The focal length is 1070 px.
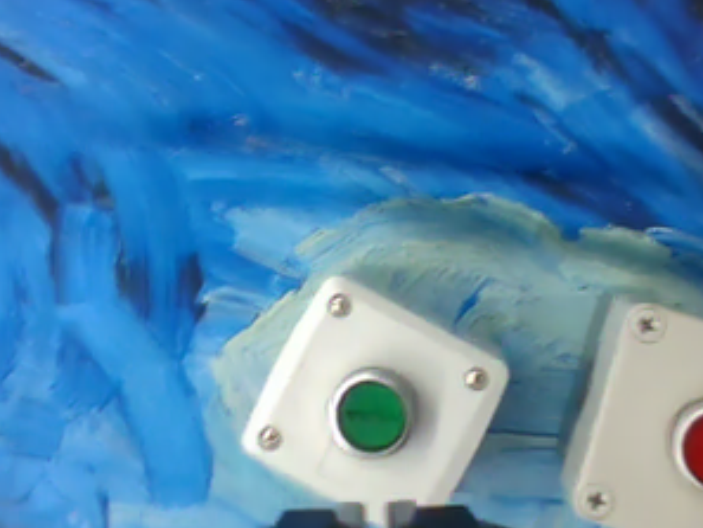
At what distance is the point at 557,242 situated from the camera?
16.30 inches

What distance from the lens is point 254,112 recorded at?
0.425 meters

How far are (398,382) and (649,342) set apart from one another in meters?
0.081

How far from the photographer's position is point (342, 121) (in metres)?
0.421

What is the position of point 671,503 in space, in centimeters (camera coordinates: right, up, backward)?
(10.1, -7.5, -33.6)

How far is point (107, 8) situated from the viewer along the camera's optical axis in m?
0.430

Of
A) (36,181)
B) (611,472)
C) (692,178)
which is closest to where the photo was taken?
(611,472)

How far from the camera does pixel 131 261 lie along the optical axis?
1.419 ft

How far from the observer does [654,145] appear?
0.410m

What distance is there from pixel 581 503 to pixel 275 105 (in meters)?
0.192

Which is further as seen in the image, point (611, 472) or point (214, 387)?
point (214, 387)

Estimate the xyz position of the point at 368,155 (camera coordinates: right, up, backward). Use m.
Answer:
(0.007, 0.043, -0.420)

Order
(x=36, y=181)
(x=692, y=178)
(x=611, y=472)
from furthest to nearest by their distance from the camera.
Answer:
(x=36, y=181)
(x=692, y=178)
(x=611, y=472)

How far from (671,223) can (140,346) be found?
21.5cm

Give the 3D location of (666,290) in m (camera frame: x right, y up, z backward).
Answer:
(0.122, -0.010, -0.411)

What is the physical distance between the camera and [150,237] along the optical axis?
43.1 centimetres

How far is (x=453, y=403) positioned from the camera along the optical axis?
13.84 inches

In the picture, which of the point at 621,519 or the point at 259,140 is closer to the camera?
the point at 621,519

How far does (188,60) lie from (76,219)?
0.255ft

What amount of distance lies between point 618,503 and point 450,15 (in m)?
0.196

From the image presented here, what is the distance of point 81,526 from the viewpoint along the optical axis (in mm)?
439

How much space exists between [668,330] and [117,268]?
0.218 m
